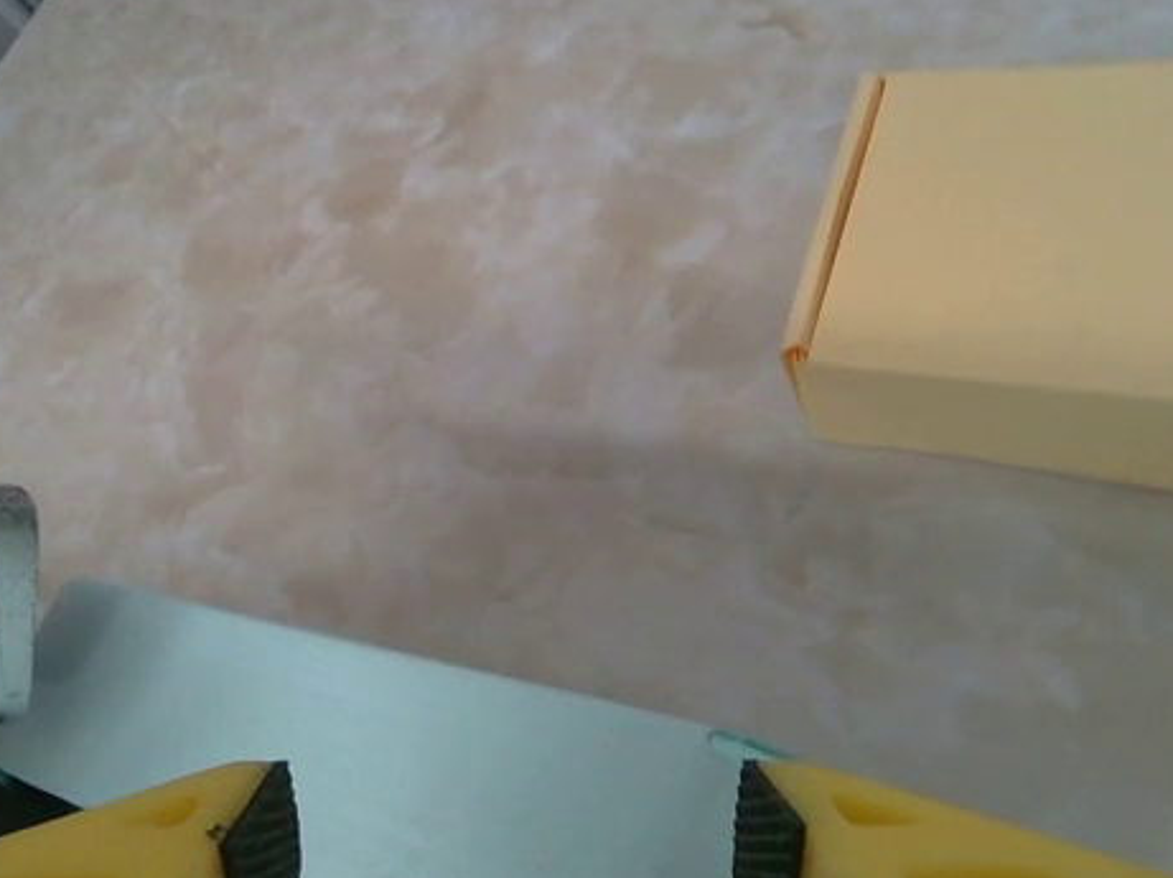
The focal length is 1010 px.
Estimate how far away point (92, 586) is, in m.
0.200
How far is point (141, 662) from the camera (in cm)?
18.0
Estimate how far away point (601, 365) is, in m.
0.334
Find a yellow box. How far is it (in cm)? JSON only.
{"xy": [1067, 258], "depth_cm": 24.1}
